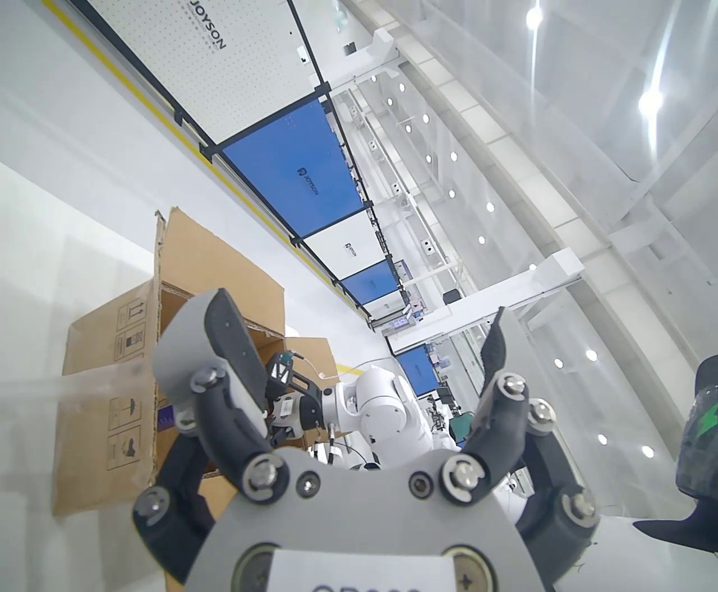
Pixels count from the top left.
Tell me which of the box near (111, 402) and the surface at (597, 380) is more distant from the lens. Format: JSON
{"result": "surface at (597, 380)"}
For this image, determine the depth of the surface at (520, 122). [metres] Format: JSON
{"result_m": 5.18}
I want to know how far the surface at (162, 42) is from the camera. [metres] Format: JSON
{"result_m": 1.54}
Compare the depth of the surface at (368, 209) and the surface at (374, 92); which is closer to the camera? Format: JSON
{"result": "surface at (368, 209)"}
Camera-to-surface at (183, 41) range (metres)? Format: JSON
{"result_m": 1.57}
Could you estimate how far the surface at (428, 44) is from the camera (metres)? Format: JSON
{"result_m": 6.27}
